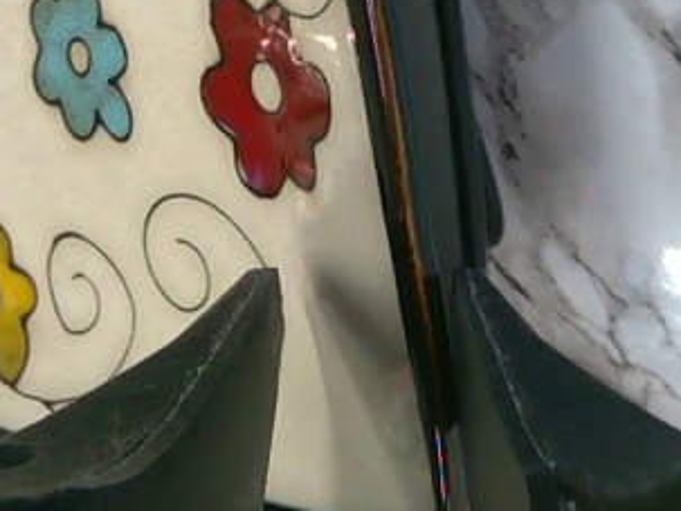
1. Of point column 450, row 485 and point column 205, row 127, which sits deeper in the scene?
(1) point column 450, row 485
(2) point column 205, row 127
(2)
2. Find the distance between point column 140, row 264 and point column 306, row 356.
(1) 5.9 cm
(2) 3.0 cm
(1)
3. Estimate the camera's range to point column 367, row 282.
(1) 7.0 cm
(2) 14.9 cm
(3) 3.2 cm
(2)
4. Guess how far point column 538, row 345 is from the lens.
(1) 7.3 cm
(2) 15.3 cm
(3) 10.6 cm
(3)
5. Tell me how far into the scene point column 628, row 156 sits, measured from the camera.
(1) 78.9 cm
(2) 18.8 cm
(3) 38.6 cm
(2)
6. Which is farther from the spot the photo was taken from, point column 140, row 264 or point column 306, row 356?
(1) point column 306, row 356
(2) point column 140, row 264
(2)
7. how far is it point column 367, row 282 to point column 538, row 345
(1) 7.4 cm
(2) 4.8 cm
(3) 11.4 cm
(2)
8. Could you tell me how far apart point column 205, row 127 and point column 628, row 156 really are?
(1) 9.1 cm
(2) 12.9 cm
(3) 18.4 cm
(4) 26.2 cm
(1)
